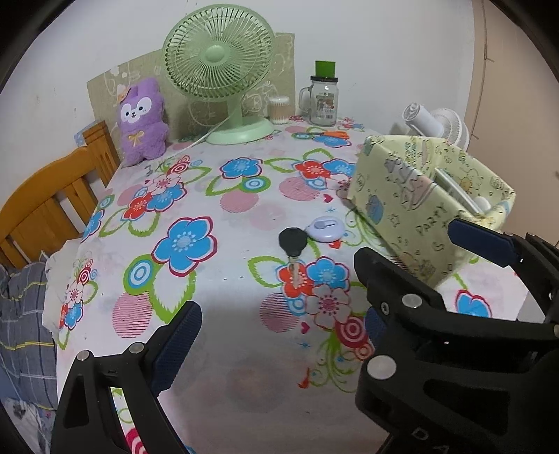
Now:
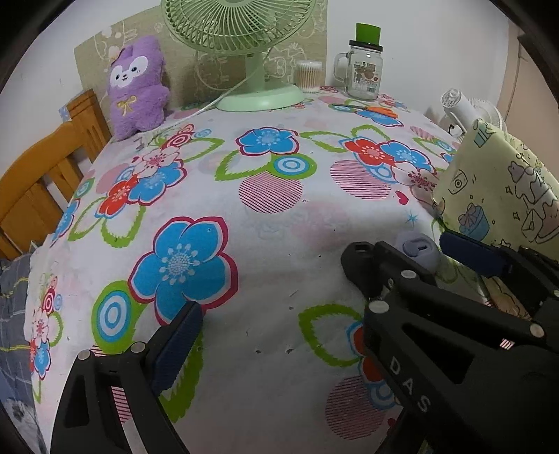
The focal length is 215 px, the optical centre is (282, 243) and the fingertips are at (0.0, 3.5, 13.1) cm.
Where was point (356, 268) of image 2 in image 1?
[286, 240]
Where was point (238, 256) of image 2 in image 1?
[218, 235]
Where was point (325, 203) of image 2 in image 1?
[271, 205]
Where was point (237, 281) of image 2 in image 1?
[216, 247]
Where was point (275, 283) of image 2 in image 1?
[237, 247]
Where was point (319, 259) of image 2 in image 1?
[263, 234]
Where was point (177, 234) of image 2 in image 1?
[182, 227]
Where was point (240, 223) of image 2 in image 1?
[220, 219]
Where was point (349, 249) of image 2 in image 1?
[284, 231]
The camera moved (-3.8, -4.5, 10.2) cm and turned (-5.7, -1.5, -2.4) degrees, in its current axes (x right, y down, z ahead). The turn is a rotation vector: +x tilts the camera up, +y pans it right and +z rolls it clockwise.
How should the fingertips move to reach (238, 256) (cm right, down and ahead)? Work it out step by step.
In image 1: (218, 235)
Lens distortion: small
Without the rotation = (218, 235) rotated by (5.7, 1.5, 2.4) degrees = (224, 211)
Parallax in y = 211 - 256 = -45 px
Pixels from centre = 211 - 243 = -32 px
Depth = (focal length * move down - pixels from centre * move ahead) / parallax = (215 * (-4.5) - (-32) * 10.2) / (-45) = (-967.5 - (-326.4)) / (-45) = -641.1 / (-45) = 14.2 cm
Right of the camera = (x - centre x) * depth / focal length = (238 - 282) * 14.2 / 215 = -2.9 cm
Down from the camera = (y - centre y) * depth / focal length = (256 - 243) * 14.2 / 215 = 0.9 cm
Offset = (right, down, depth) - fingertips = (-2.9, 0.9, 14.2) - (0.0, 3.5, 13.1) = (-2.9, -2.6, 1.1) cm
Between the fingers? no
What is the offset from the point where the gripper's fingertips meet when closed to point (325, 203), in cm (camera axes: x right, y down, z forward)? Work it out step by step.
In image 1: (271, 205)
Lens distortion: small
Without the rotation = (271, 205) rotated by (5.7, 1.5, 2.4) degrees = (279, 182)
Parallax in x = 279 - 325 = -46 px
Pixels from centre = 279 - 282 = -3 px
Depth = (focal length * move right - pixels from centre * move ahead) / parallax = (215 * (-3.8) - (-3) * 10.2) / (-46) = (-817 - (-30.6)) / (-46) = -786.4 / (-46) = 17.1 cm
Right of the camera ~ 3.6 cm
Down from the camera ~ -3.3 cm
Offset = (right, down, depth) - fingertips = (3.6, -3.3, 17.1) - (0.0, 3.5, 13.1) = (3.6, -6.8, 4.0) cm
Between the fingers? no
